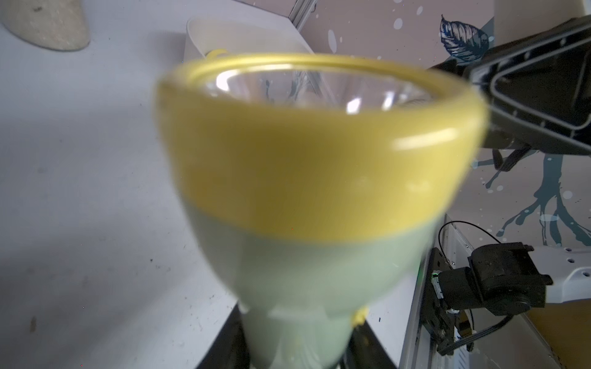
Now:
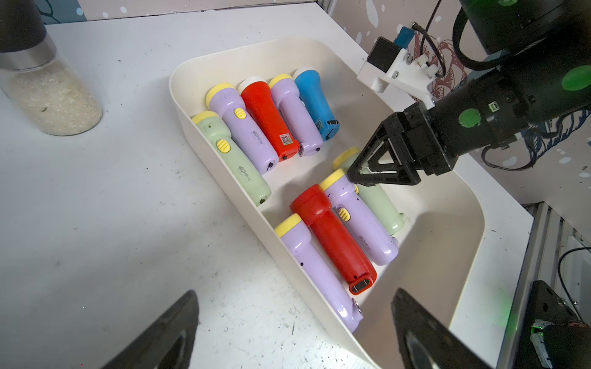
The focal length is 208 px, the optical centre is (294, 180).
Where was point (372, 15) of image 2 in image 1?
[332, 42]
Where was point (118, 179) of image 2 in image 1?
[109, 107]
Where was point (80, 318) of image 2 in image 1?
[73, 228]
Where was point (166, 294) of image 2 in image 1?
[166, 219]
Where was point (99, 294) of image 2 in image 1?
[94, 209]
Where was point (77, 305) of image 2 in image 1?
[68, 215]
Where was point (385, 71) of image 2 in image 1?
moved
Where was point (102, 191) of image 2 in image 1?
[91, 113]
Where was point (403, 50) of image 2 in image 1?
moved
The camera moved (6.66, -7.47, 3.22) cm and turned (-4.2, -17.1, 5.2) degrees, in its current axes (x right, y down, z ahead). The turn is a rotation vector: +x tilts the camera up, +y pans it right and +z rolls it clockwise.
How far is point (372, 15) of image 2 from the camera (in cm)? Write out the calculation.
In image 1: (332, 42)
Lens distortion: small, but non-square pixels can throw off triangulation
Estimated depth ≈ 55.1 cm
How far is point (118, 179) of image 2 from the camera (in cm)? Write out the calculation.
In image 1: (109, 107)
Lens distortion: small
Corrected for the turn = (109, 107) rotated by (4.2, 17.1, -5.2) degrees = (191, 117)
Parallax in x = 191 − 118 = 73 px
Pixels from centre = 191 − 294 = -103 px
Depth = (focal length × move right − pixels from centre × move ahead) ÷ parallax = (208 × 6.66 − (-103) × 3.22) ÷ 73 = (1385.28 − (-331.66)) ÷ 73 = 1716.94 ÷ 73 = 23.5 cm
